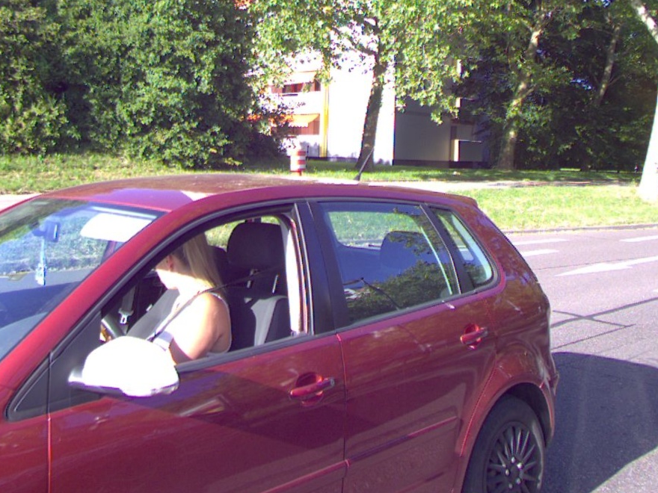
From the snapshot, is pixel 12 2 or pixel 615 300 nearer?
pixel 615 300

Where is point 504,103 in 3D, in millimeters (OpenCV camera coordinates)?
(9508, -7645, 41852)

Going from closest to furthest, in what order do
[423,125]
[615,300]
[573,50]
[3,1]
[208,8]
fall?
[615,300] < [3,1] < [208,8] < [573,50] < [423,125]

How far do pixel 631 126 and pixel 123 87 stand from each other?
2985 cm

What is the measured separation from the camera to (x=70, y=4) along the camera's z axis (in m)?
21.2

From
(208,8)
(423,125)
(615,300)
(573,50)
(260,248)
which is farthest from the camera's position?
(423,125)

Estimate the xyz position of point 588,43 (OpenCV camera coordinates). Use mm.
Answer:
(14203, -10928, 42387)

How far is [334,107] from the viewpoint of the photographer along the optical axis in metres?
47.9

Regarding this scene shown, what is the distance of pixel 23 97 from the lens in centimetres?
1962

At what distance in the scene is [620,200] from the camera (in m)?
22.0

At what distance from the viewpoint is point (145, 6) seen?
21.4 meters

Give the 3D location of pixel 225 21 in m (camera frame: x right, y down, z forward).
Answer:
(-3.40, -7.10, 23.55)

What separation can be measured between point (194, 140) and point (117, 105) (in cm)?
248

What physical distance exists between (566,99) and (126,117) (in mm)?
28055

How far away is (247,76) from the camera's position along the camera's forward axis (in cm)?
2357

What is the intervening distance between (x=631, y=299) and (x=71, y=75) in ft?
55.5

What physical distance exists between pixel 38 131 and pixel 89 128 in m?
1.60

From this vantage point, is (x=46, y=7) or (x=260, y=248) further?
(x=46, y=7)

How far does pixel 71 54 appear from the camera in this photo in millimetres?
20600

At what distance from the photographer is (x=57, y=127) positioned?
19791mm

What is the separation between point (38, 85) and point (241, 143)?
277 inches

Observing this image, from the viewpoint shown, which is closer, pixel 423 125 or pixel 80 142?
pixel 80 142

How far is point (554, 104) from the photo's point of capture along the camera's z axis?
4002 centimetres
